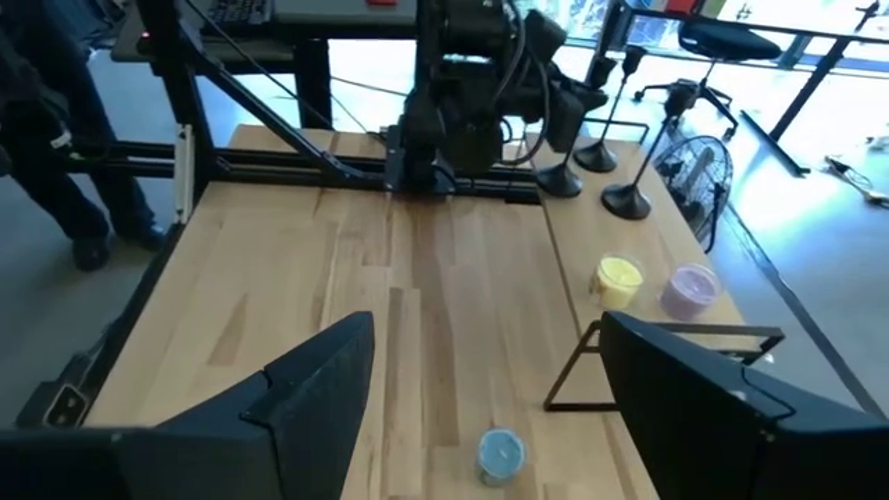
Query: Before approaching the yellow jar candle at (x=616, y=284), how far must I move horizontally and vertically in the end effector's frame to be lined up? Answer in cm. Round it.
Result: right by 16 centimetres, then down by 14 centimetres
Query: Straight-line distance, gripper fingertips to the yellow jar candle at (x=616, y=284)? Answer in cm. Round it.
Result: 40 centimetres
